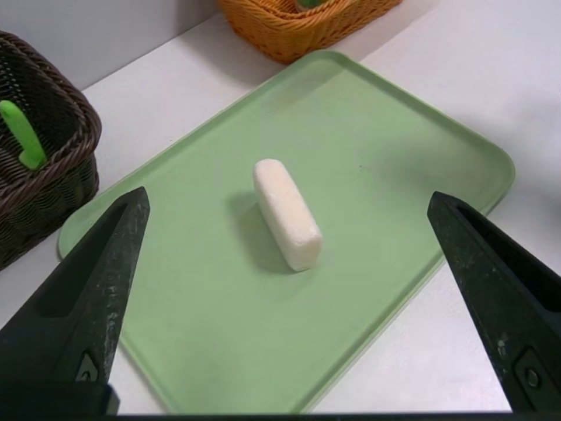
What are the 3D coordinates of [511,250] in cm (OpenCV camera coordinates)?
(5.6, 1.0, 9.4)

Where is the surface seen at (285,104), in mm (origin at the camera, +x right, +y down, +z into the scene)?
(5, -122, 434)

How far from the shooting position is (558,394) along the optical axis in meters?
0.072

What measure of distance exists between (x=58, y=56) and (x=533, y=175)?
0.518 metres

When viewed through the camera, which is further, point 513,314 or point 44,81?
point 44,81

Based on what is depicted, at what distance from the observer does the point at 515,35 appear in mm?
496

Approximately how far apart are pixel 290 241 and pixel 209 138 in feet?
0.598

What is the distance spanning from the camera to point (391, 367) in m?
0.292

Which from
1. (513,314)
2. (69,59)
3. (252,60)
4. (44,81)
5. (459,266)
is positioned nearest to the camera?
(513,314)

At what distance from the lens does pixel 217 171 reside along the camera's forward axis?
385 millimetres

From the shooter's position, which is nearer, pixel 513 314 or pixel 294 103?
pixel 513 314

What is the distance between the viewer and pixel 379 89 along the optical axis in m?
0.444

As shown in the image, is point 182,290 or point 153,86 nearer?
point 182,290

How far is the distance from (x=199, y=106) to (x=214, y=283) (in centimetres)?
22.3

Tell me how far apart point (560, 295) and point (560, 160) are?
389 millimetres

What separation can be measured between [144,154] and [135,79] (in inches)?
4.99

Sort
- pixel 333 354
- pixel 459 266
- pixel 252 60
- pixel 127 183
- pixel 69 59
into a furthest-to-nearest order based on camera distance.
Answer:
pixel 252 60, pixel 69 59, pixel 127 183, pixel 333 354, pixel 459 266

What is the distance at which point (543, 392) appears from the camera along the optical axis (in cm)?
7.6

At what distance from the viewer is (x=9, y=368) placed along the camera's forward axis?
2.37 inches

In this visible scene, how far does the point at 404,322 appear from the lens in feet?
1.017

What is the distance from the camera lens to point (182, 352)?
0.294 metres

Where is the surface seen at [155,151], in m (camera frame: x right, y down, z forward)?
(-0.137, -0.065, 0.405)

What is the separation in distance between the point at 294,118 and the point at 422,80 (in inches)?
6.46
